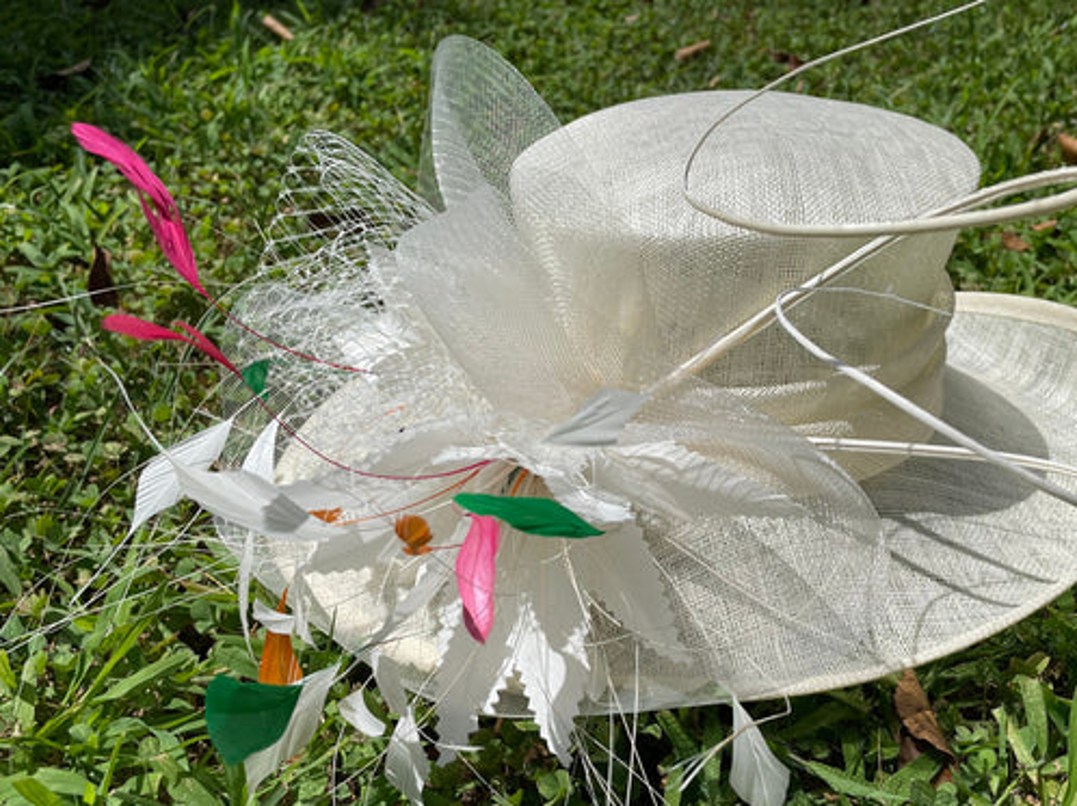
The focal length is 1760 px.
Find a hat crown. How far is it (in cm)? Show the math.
Location: (734, 269)
Opposite edges: (513, 169), (950, 303)
Size in pixels = sqrt((950 - 513)^2 + (303 - 169)^2) = 457 px
Real size ≈ 16.7 cm
Distance from the camera = focal length * real size / size in pixels = 1760 * 16.7 / 457 = 64.3 cm
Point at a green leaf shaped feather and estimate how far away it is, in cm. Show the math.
Location: (528, 515)
Opposite edges: (455, 498), (602, 532)
Size in pixels = sqrt((602 - 455)^2 + (532 - 498)^2) = 151 px
Real size ≈ 4.9 cm
Distance from the camera = focal length * real size / size in pixels = 1760 * 4.9 / 151 = 57.1 cm
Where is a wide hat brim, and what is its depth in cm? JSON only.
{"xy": [920, 506], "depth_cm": 71.1}
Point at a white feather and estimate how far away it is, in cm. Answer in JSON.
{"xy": [758, 768], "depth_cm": 62.2}
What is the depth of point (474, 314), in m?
0.613
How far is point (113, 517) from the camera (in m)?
0.817
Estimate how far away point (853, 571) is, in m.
0.623
